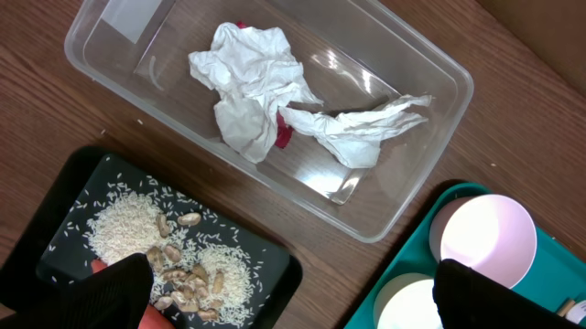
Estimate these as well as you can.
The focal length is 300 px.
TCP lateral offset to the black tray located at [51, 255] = 10.7 inches left
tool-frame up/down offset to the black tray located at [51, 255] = 6.4 inches down
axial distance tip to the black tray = 7.1 inches
